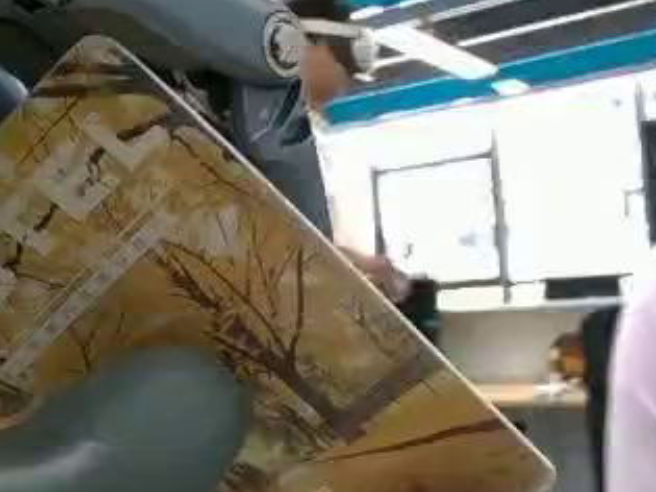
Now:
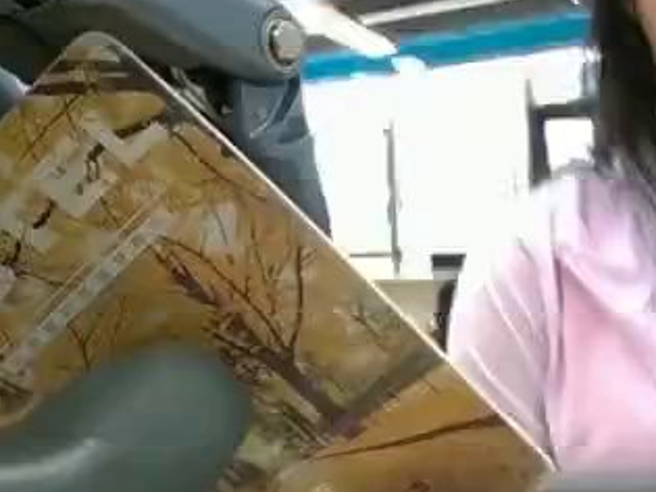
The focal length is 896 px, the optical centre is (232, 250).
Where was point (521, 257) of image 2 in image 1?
out of view
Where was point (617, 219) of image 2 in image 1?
out of view
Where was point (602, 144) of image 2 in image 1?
out of view
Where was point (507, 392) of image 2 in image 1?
out of view
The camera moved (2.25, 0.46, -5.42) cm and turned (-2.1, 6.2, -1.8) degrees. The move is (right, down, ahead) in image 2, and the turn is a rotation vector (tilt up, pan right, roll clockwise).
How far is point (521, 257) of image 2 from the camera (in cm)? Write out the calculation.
Same point in image 1: out of view, so can't triangulate
Depth by eye: about 63.5 cm
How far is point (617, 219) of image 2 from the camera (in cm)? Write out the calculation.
Same point in image 1: out of view, so can't triangulate
Depth by eye: about 60.9 cm
